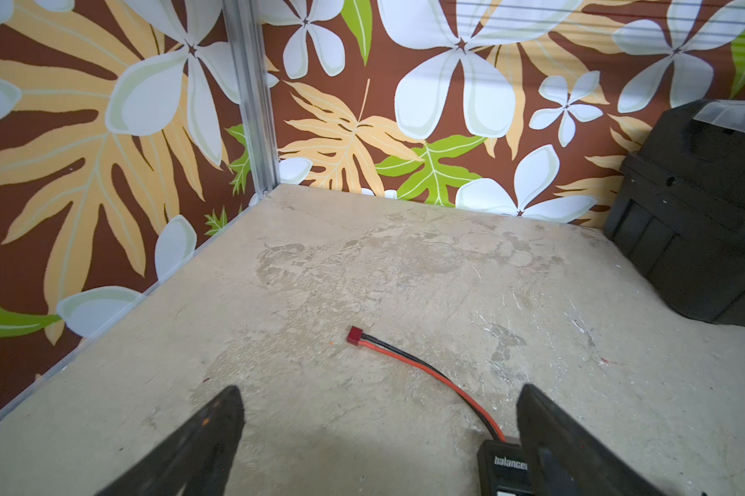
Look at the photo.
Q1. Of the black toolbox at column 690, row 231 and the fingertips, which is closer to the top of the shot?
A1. The black toolbox at column 690, row 231.

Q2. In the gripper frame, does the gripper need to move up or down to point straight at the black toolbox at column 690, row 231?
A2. Down.

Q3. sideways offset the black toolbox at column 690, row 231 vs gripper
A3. Right by 12.7 inches.

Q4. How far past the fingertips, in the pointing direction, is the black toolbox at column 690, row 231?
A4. 8.0 inches.

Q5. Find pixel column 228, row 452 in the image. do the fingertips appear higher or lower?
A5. Higher.

